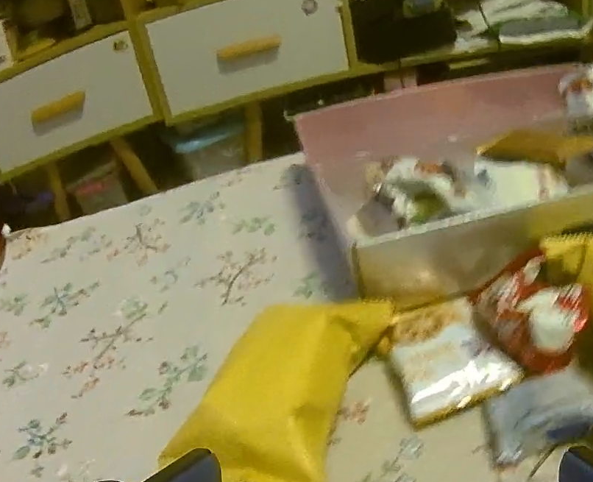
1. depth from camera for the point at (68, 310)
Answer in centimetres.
approximately 36.3 centimeters
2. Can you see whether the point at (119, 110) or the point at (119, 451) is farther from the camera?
the point at (119, 110)
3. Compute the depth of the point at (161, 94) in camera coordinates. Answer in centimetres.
approximately 104.2 centimeters
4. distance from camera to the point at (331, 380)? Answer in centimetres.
approximately 21.9 centimeters
